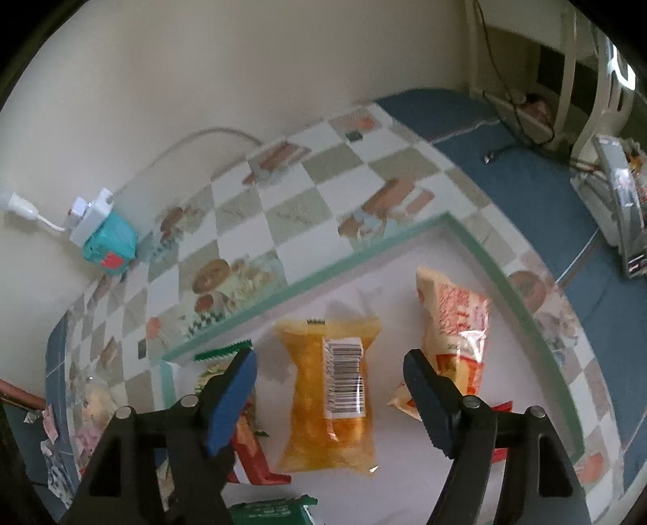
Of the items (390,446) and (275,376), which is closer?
(390,446)

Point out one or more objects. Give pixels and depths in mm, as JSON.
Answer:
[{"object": "orange packet", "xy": [332, 399], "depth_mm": 128}, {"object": "blue cloth", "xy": [525, 170], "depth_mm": 209}, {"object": "cream-and-red packet", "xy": [457, 335], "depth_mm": 130}]

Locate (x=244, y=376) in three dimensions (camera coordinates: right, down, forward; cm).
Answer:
(-3.4, 3.8, 9.3)

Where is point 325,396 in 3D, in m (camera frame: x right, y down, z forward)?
(-0.001, 0.062, 0.129)

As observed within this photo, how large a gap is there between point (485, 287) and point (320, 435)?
0.158 m

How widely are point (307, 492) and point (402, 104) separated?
1.662ft

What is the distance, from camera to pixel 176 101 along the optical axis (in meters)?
0.229

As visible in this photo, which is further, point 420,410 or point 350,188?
point 350,188

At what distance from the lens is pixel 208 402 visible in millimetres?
70

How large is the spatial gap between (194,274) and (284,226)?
12.2cm

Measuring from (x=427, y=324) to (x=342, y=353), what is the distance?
5.6 cm

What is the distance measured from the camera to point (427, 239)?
0.638ft

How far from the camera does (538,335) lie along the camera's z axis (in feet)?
0.401

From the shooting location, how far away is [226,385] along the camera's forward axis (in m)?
0.079

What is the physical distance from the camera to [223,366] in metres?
0.178

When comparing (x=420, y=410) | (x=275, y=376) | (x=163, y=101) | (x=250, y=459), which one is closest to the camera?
(x=420, y=410)

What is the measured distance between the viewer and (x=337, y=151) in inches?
11.42

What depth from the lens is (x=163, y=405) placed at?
0.200 meters
